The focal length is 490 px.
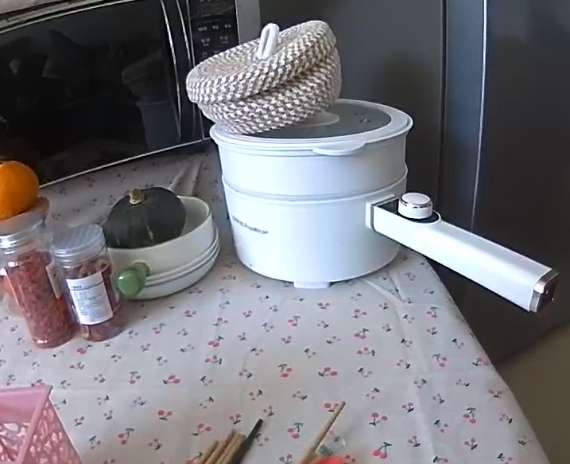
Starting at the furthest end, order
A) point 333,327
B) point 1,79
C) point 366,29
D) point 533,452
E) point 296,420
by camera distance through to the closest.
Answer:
point 366,29
point 1,79
point 333,327
point 296,420
point 533,452

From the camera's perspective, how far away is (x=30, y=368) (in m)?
0.475

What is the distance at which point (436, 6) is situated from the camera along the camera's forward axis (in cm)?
58.1

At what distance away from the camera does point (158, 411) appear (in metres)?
0.410

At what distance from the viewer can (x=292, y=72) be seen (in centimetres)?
47.2

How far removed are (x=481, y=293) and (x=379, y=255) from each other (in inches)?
9.93

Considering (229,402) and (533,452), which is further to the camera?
(229,402)

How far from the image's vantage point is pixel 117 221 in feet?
1.865

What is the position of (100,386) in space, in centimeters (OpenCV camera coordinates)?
(-18.5, 14.6, 44.4)

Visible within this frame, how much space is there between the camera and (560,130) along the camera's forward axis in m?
0.662

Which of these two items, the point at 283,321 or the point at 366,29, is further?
the point at 366,29

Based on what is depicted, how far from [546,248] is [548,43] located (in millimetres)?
351

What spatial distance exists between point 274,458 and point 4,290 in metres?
0.465

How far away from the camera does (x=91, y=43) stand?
0.618 m

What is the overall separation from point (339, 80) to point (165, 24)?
0.298m

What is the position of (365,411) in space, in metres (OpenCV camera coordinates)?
(0.069, 0.152, 0.393)

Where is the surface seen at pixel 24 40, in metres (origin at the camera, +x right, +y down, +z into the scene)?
(-0.347, -0.279, 0.567)

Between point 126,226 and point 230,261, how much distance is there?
15.1 centimetres

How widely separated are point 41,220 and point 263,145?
0.790 ft

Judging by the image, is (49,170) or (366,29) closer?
(49,170)

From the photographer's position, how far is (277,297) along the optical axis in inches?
22.14

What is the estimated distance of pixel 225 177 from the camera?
1.898 feet

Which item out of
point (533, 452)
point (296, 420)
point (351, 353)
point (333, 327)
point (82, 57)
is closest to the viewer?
point (533, 452)
